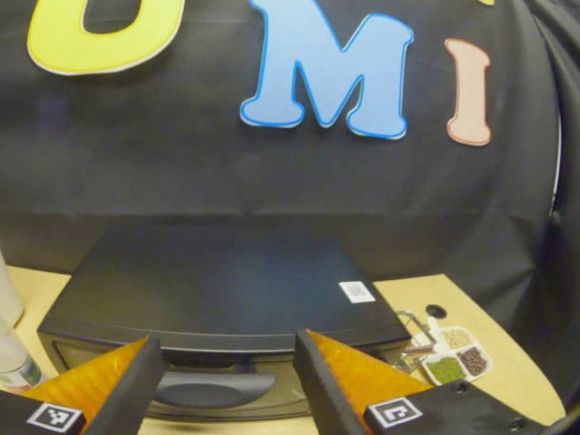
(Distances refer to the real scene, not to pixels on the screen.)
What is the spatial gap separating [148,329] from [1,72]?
0.58 m

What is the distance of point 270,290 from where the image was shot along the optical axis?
0.992 feet

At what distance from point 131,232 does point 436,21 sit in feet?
2.68

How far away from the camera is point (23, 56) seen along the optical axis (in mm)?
301

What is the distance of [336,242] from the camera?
45.6cm

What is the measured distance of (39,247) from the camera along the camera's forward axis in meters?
0.47

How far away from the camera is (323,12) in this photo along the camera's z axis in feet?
1.45

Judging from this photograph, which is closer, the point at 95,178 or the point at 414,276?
the point at 95,178

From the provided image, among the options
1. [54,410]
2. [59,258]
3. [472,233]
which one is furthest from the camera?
[472,233]

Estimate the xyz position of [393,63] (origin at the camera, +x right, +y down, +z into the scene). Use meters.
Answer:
(0.232, -0.346, 0.519)

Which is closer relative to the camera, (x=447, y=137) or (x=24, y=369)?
(x=24, y=369)

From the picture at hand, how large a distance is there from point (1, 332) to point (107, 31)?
535 millimetres

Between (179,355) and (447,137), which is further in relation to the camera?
(447,137)

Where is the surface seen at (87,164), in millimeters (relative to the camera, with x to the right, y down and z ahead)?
(-352, -106, 437)

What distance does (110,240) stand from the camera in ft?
1.14

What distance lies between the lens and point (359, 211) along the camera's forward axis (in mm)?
636

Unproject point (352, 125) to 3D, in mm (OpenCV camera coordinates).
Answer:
(129, -198, 553)

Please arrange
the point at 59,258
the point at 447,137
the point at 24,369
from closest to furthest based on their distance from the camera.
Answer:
the point at 24,369 → the point at 59,258 → the point at 447,137

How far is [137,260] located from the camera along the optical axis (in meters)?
0.32

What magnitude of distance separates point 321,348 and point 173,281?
20.6 centimetres

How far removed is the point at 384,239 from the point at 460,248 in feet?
1.03

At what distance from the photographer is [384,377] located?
0.329 ft

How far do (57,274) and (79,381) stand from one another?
0.61m
